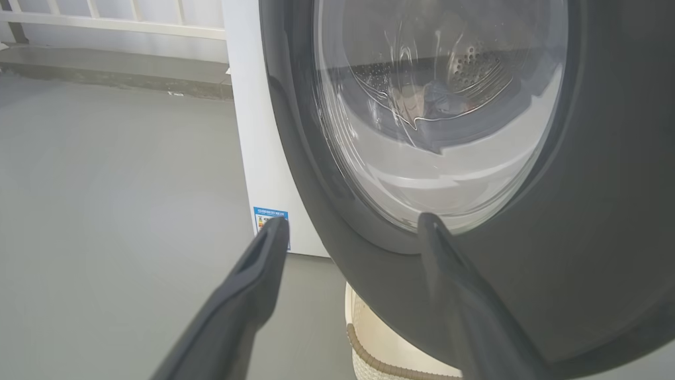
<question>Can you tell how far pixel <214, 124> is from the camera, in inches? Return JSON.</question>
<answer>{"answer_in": 47.8}</answer>
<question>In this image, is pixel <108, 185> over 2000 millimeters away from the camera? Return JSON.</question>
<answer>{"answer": false}</answer>
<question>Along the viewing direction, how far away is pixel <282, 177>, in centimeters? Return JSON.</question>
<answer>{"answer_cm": 58.4}</answer>
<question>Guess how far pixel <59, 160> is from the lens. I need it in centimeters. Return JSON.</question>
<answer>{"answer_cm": 97.1}</answer>
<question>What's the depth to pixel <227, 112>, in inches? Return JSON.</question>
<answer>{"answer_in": 51.6}</answer>
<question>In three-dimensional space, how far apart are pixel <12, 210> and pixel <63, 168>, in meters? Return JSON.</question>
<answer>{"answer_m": 0.182}</answer>
